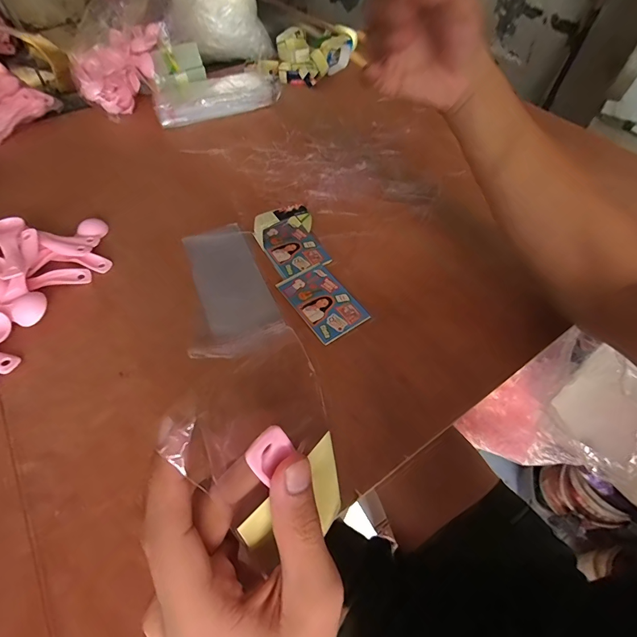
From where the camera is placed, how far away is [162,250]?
450mm

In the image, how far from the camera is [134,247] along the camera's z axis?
1.491 feet

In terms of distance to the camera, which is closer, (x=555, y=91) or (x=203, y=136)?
(x=203, y=136)

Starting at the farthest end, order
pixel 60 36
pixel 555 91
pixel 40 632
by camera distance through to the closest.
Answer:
pixel 555 91
pixel 60 36
pixel 40 632

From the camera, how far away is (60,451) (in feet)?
1.024

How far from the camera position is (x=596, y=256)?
304 millimetres

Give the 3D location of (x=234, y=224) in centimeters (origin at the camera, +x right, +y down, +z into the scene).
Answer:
(-10.9, -12.2, 48.0)

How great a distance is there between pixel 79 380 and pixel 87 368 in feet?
0.040

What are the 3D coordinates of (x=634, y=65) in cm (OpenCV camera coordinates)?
(62.6, -50.2, 73.2)

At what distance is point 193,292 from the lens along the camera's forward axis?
415 millimetres

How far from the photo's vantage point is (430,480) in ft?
1.392

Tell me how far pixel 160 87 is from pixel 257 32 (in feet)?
0.870

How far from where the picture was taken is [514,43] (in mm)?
1095

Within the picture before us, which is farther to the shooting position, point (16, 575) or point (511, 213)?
point (511, 213)

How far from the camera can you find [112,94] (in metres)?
0.633

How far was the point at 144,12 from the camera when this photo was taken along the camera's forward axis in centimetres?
69.3

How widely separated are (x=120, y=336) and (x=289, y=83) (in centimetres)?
61.3

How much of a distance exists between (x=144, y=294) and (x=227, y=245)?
11.3 cm

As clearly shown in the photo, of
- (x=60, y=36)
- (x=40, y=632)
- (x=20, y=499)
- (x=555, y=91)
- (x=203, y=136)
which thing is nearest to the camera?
(x=40, y=632)

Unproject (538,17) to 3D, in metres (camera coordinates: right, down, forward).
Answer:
(0.599, -0.821, 1.007)

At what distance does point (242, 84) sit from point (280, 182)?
26.3 cm

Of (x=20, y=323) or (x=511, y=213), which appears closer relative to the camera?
(x=511, y=213)

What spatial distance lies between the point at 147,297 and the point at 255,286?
0.120 meters
